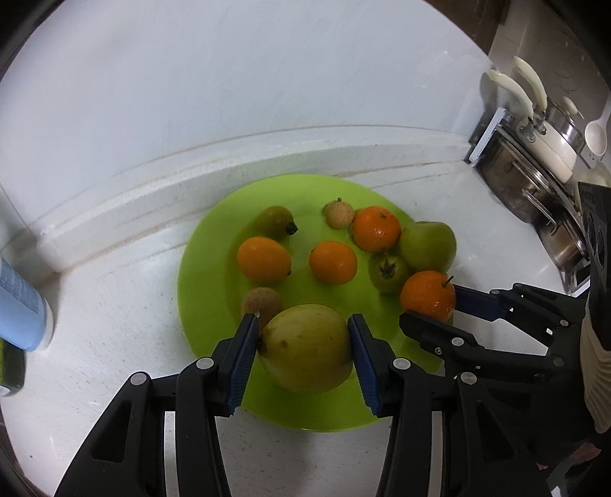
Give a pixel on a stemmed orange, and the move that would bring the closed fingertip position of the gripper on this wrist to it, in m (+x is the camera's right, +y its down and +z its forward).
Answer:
(428, 294), offset (0.081, -0.012, 0.004)

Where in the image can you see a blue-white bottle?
(19, 302)

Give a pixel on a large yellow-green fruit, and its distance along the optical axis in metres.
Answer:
(307,348), 0.097 metres

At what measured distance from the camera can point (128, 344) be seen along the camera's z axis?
131 millimetres

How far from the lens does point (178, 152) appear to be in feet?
0.523

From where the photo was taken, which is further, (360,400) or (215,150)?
(215,150)

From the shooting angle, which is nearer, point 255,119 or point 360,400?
point 360,400

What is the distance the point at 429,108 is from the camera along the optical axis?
249mm

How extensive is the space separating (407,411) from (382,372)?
21mm

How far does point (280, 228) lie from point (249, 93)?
4.55 inches

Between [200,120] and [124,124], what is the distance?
2.44 inches

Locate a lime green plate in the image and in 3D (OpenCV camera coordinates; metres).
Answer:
(214,229), at (-0.069, -0.023, 0.174)

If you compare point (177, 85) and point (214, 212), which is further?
point (214, 212)

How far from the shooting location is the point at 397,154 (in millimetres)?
284

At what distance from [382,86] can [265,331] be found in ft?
0.852

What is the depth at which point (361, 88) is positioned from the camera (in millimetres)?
187

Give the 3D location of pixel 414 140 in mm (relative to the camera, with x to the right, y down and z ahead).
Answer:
(162, -173, 281)

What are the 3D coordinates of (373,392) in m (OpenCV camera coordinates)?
(0.025, 0.047, 0.071)

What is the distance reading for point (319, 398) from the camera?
0.125 metres

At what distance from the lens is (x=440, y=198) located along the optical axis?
11.43 inches

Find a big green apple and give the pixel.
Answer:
(428,245)

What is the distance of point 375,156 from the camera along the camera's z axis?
26.7 cm
